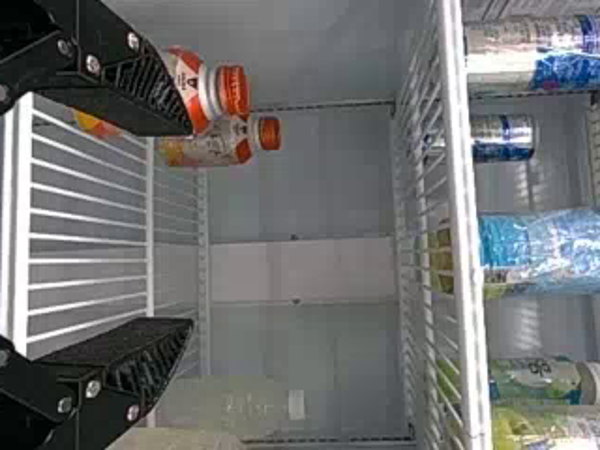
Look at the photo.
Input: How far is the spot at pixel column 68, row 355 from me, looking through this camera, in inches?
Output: 5.5 inches
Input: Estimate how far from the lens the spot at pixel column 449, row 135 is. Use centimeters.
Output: 23.9 centimeters
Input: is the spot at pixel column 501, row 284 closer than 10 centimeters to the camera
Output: No
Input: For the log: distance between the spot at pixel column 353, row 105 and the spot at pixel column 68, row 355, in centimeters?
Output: 51.3 centimeters
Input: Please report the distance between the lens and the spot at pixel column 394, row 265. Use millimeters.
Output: 571 millimeters
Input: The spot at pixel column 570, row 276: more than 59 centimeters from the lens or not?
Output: No
